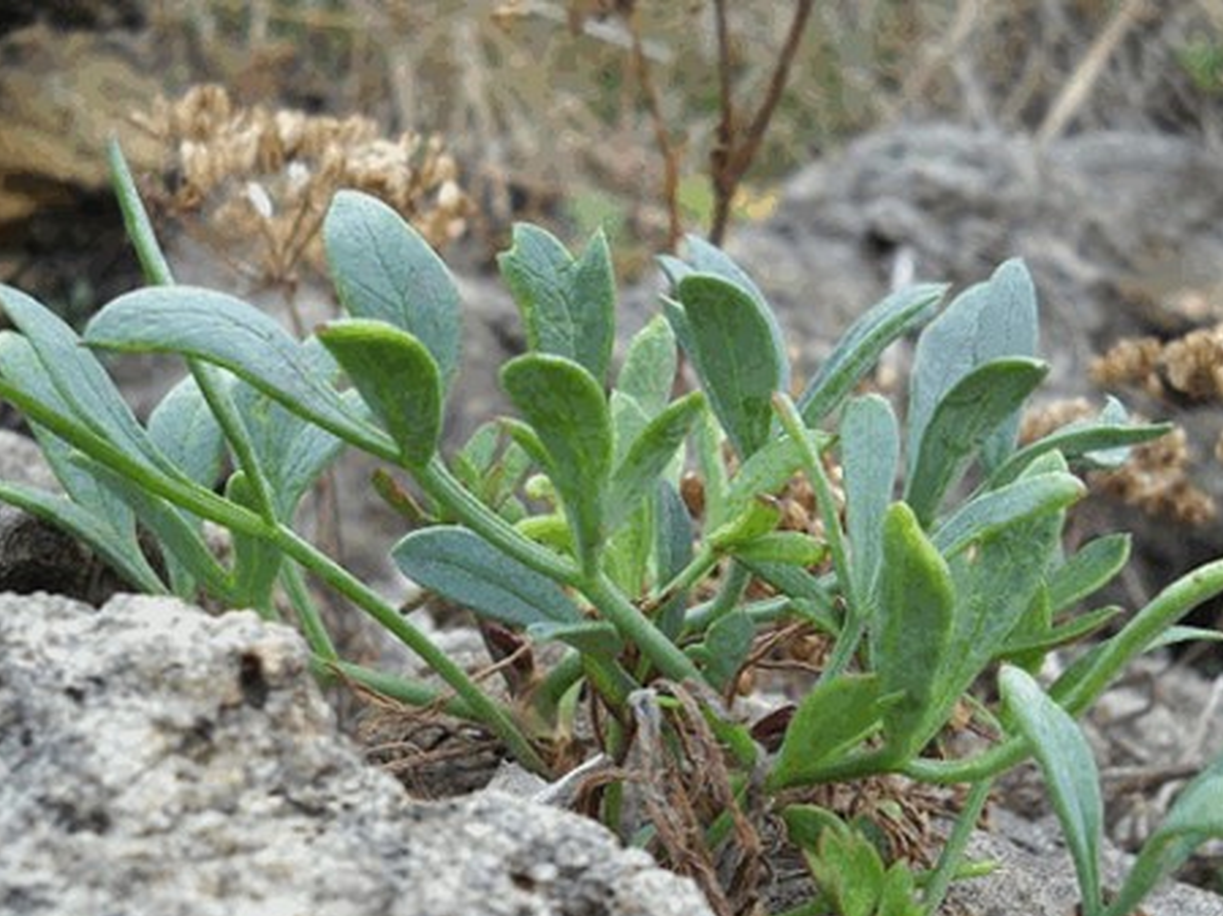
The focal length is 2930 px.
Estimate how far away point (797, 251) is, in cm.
72.8
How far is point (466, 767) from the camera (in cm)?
39.7
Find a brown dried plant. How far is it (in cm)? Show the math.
Pixel: (292, 178)
Endpoints: (167, 167), (468, 199)
Apparent size = √((468 - 167)² + (199 - 167)²) = 303 px
Physical size ≈ 5.4 cm
Distance = focal length · physical size / apparent size = 2930 · 5.4 / 303 = 52.2 cm
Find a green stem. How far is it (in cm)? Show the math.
Pixel: (199, 368)
Endpoints: (110, 142), (275, 523)
Apparent size = √((275 - 110)² + (523 - 142)²) = 415 px
Physical size ≈ 5.1 cm
Distance = focal length · physical size / apparent size = 2930 · 5.1 / 415 = 36.0 cm
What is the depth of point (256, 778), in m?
0.324
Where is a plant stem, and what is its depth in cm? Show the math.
Pixel: (414, 642)
Endpoints: (278, 528), (547, 767)
Apparent size = √((547 - 278)² + (767 - 528)²) = 360 px
Physical size ≈ 4.5 cm
Distance = focal length · physical size / apparent size = 2930 · 4.5 / 360 = 36.6 cm
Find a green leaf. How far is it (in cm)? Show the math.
Pixel: (235, 351)
Endpoints: (115, 300), (392, 444)
Apparent size = √((392 - 115)² + (444 - 300)²) = 312 px
Physical size ≈ 3.6 cm
Distance = focal length · physical size / apparent size = 2930 · 3.6 / 312 = 33.8 cm
